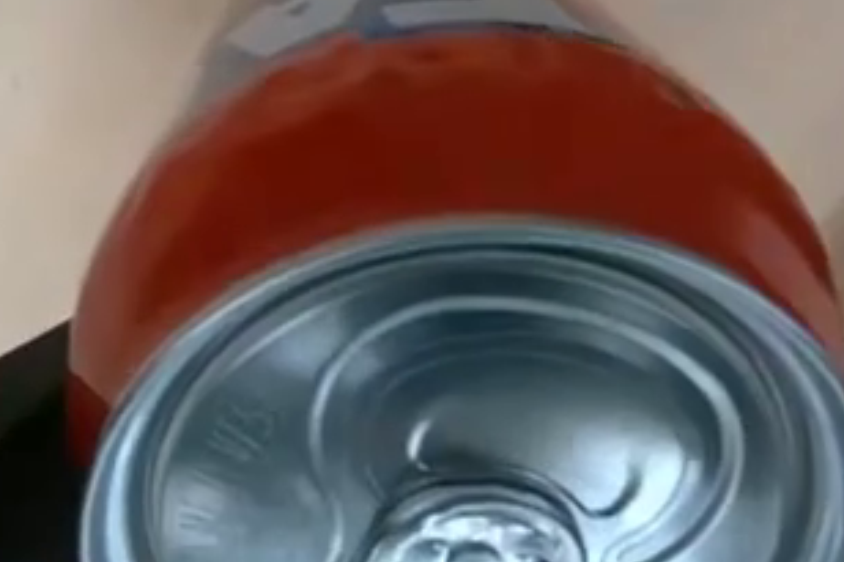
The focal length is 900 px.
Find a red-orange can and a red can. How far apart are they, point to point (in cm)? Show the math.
Red-orange can: at (453, 234), depth ≈ 6.2 cm
Red can: at (423, 91), depth ≈ 7.1 cm
Difference across the image ≈ 1.1 cm
Depth difference = 7.1 − 6.2 = 0.9 cm
Total distance = √(difference across the image² + depth difference²) = √(1.1² + 0.9²) = 1.4 cm
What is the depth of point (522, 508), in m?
0.07
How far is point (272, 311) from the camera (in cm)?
6.4
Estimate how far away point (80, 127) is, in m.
0.17
